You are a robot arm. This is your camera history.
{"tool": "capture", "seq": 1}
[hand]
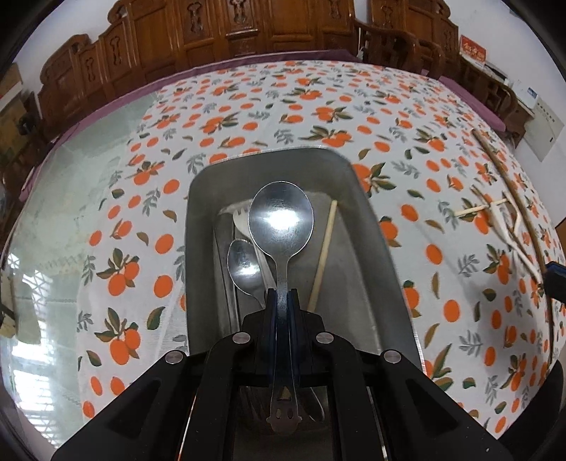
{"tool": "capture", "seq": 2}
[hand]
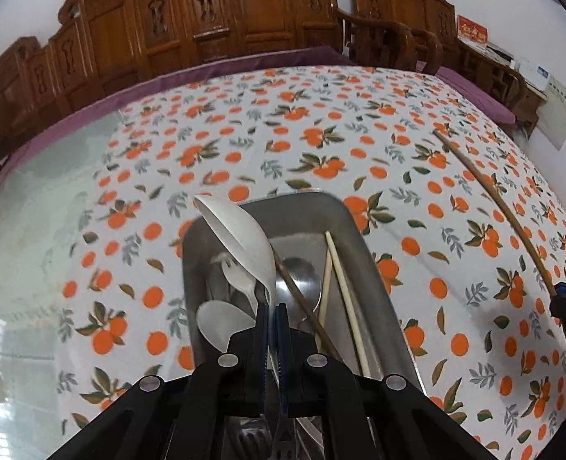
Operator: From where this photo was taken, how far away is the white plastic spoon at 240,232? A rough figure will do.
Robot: 113 millimetres
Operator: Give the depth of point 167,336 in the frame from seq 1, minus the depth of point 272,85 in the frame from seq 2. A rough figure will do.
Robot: -291 millimetres
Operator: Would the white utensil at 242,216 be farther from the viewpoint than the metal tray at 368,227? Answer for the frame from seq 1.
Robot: Yep
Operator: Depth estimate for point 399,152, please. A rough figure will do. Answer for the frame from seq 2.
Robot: 309 millimetres
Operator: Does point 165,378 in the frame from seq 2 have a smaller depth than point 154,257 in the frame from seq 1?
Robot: Yep
